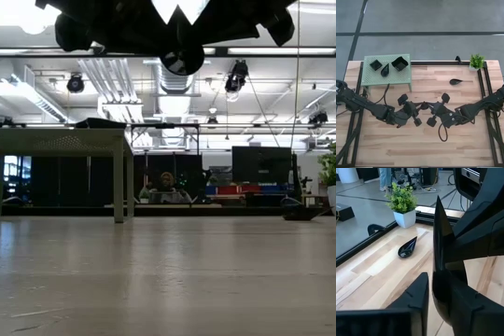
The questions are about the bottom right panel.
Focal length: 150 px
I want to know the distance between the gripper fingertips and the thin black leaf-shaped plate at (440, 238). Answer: 1.2in
